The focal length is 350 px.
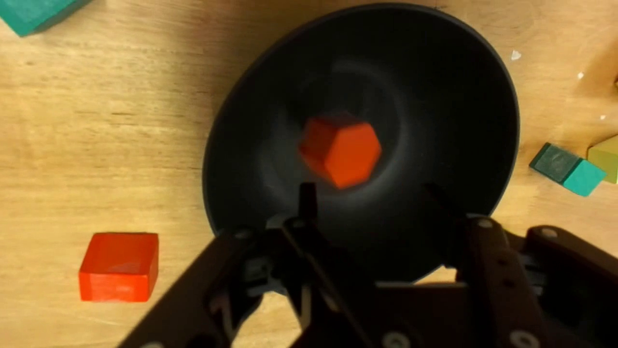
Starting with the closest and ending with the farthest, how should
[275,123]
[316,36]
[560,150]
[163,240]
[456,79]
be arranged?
[316,36] < [456,79] < [275,123] < [163,240] < [560,150]

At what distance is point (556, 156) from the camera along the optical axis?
275 millimetres

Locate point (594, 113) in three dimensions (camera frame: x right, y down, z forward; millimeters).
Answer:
(226, -50, 283)

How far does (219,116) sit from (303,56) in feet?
0.24

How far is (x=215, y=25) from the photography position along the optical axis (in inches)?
7.70

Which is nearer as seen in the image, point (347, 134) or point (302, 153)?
point (347, 134)

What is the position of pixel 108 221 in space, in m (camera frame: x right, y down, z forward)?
(-0.134, 0.030, 0.235)

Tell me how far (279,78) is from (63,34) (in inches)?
4.42

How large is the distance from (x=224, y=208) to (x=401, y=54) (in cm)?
13.2

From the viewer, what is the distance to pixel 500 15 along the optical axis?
0.749 ft

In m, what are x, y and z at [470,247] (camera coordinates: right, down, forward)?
(0.048, 0.022, 0.107)

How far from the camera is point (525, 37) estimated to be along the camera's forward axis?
239 millimetres

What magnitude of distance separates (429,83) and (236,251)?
0.16 metres

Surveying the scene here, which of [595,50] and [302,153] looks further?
[595,50]

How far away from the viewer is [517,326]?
7.1 centimetres

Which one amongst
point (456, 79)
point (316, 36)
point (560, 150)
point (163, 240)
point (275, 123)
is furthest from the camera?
point (560, 150)

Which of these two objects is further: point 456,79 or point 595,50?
point 595,50

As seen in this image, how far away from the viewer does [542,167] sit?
282mm

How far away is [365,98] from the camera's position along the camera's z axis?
0.23 m

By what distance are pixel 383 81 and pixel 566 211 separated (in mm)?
238

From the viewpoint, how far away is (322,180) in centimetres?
25.2

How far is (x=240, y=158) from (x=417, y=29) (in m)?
0.12

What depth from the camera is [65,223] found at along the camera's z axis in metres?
0.23
